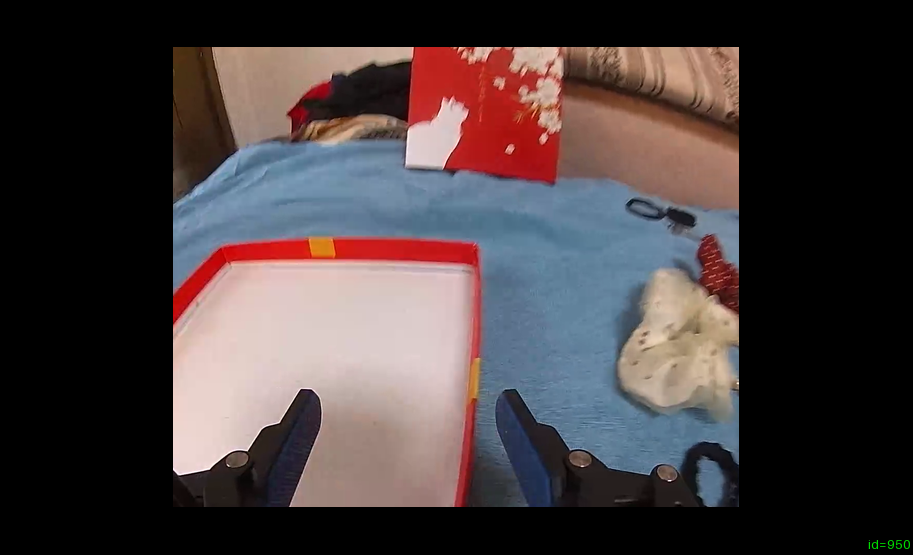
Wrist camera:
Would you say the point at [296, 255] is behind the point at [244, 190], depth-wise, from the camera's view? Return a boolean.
false
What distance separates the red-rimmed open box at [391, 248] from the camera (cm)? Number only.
26.2
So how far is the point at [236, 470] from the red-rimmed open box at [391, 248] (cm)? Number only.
22.1
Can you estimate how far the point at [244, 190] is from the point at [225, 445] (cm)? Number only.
49.8
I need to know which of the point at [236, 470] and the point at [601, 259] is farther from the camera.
point at [601, 259]
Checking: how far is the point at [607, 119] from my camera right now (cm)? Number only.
48.1
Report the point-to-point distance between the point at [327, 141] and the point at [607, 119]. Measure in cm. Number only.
55.8
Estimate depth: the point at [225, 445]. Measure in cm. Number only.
13.4
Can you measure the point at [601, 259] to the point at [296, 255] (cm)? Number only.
29.5
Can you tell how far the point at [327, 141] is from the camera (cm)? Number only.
60.3
